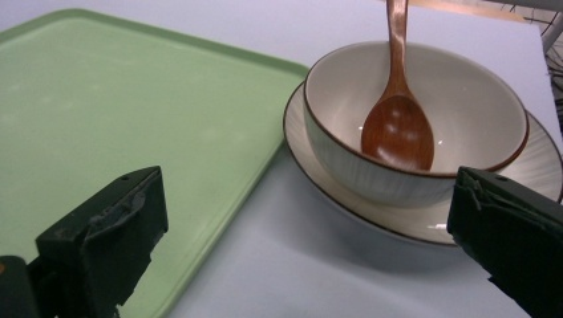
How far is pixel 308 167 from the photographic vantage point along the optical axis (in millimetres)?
178

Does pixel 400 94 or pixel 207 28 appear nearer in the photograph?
pixel 400 94

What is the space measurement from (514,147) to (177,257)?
0.186m

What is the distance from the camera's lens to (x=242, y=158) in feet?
0.721

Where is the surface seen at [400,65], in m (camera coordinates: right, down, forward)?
(0.078, -0.061, 0.189)

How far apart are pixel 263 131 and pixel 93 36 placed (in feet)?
0.904

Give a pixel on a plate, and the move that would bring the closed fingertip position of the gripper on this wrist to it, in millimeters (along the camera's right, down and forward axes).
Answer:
(542, 167), offset (160, -1, 73)

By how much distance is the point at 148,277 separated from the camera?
0.536 feet

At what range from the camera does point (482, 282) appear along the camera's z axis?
164 millimetres

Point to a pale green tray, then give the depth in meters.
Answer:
[100, 100], 0.268 meters

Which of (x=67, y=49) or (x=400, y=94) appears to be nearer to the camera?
(x=400, y=94)

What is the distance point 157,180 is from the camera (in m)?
0.083

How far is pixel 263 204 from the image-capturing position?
198mm

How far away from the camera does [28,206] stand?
0.636 feet

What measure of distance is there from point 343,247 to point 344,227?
0.013 m

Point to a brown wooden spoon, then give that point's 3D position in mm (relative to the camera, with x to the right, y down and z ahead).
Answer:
(397, 113), at (73, -29, 181)

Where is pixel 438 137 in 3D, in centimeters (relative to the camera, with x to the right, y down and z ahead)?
(10.8, -1.5, 19.6)

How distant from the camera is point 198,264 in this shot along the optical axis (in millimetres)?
165

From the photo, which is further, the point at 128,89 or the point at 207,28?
the point at 207,28

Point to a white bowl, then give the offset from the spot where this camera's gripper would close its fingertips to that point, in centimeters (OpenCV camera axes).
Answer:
(470, 118), offset (11.0, -3.2, 6.7)
